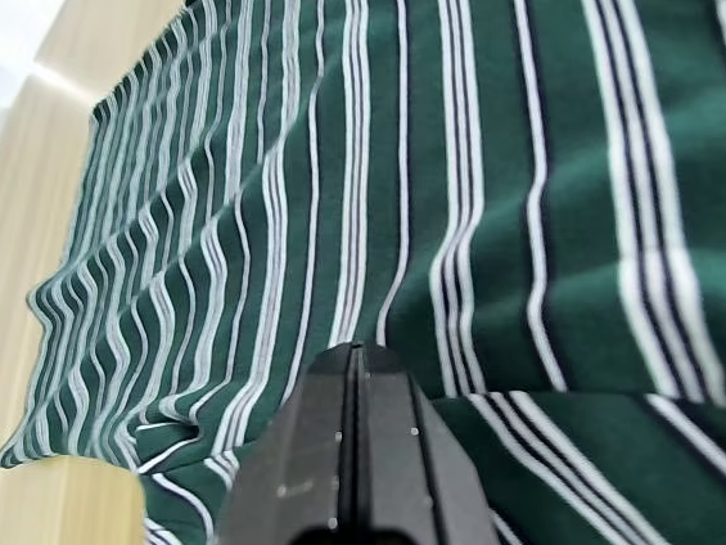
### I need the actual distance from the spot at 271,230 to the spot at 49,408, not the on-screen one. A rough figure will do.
22 cm.

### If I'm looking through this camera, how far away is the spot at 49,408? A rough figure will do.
24 cm.

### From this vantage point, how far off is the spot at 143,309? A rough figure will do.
20 cm.

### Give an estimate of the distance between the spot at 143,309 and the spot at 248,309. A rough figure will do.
8 cm.

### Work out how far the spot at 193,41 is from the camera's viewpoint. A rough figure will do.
28 cm.

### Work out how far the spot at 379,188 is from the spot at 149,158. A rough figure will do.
22 cm.

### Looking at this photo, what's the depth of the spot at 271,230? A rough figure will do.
15 cm.

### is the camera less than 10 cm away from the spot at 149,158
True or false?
False.

